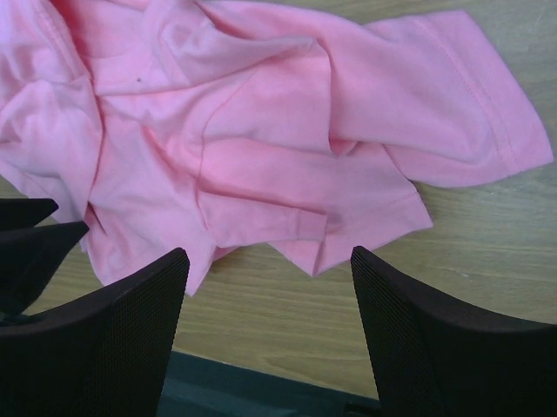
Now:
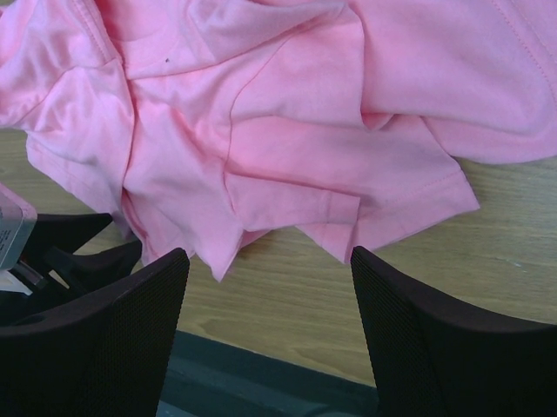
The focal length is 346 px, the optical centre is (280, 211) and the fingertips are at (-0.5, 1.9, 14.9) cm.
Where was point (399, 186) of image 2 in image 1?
[363, 205]
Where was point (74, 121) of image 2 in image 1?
[35, 133]
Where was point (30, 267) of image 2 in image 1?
out of view
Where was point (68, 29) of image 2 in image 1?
[33, 43]
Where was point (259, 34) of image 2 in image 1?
[234, 63]
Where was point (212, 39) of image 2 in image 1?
[187, 64]
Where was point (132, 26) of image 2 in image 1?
[102, 44]
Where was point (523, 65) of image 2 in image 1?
[468, 104]
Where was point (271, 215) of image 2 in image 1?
[243, 232]
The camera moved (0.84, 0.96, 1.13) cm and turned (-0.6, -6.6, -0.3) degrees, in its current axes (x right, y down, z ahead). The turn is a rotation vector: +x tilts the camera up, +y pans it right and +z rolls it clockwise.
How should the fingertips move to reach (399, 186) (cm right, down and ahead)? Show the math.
In image 1: (363, 205)
Lens distortion: small
Without the rotation = (363, 205) rotated by (0.6, 6.6, 0.3) degrees = (407, 202)
Parallax in y = 202 − 186 = 16 px
Pixels from centre = 202 − 211 = -9 px
Depth = (focal length × move down − pixels from centre × move ahead) ÷ parallax = (346 × 0.96 − (-9) × 1.13) ÷ 16 = (332.16 − (-10.17)) ÷ 16 = 342.33 ÷ 16 = 21.4 cm
Right of the camera = (x − centre x) × depth ÷ focal length = (399 − 280) × 21.4 ÷ 346 = 7.4 cm
Down from the camera = (y − centre y) × depth ÷ focal length = (186 − 211) × 21.4 ÷ 346 = -1.5 cm
From the fingertips = (right, down, depth) − fingertips = (7.4, -1.5, 21.4) − (-0.5, 1.9, 14.9) = (7.9, -3.4, 6.5) cm
Would closing now pinch that exact spot? no
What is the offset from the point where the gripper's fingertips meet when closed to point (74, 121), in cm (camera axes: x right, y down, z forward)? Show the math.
In image 1: (35, 133)
Lens distortion: small
Without the rotation = (35, 133) rotated by (0.6, 6.6, 0.3) degrees = (90, 134)
Parallax in x = 90 − 74 = 16 px
Pixels from centre = 90 − 280 = -190 px
Depth = (focal length × move right − pixels from centre × move ahead) ÷ parallax = (346 × 0.84 − (-190) × 1.13) ÷ 16 = (290.64 − (-214.7)) ÷ 16 = 505.34 ÷ 16 = 31.6 cm
Right of the camera ≈ -19.1 cm
Down from the camera ≈ -8.4 cm
From the fingertips = (right, down, depth) − fingertips = (-19.1, -8.4, 31.6) − (-0.5, 1.9, 14.9) = (-18.6, -10.3, 16.7) cm
Would closing now pinch that exact spot? no
